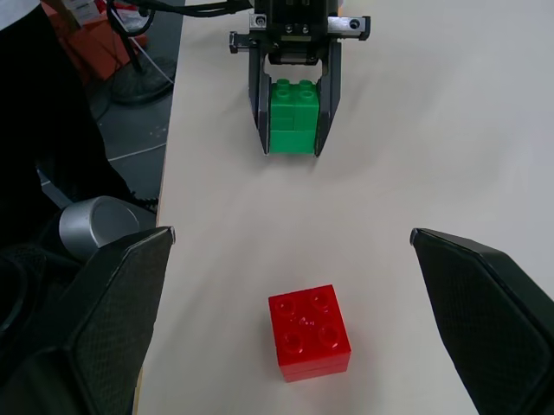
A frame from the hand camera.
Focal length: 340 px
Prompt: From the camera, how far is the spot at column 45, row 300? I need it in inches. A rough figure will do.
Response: The depth is 11 in.

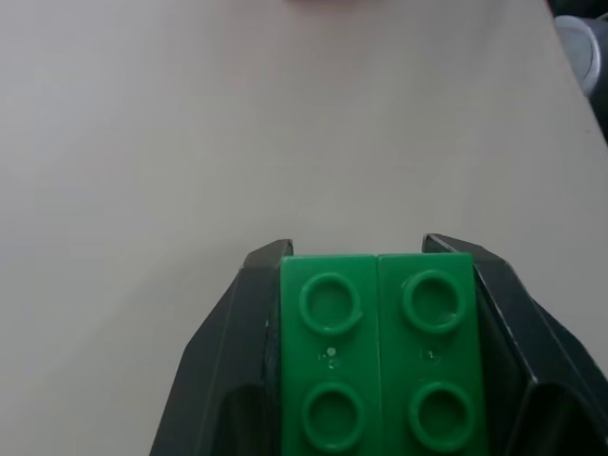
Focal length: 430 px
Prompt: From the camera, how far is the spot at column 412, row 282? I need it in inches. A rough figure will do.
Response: The depth is 3 in.

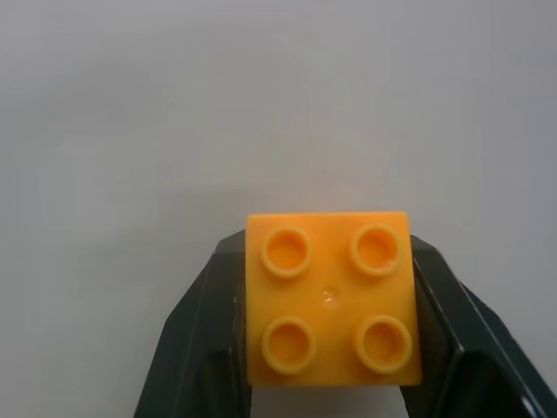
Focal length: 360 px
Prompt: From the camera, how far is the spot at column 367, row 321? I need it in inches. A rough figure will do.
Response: The depth is 3 in.

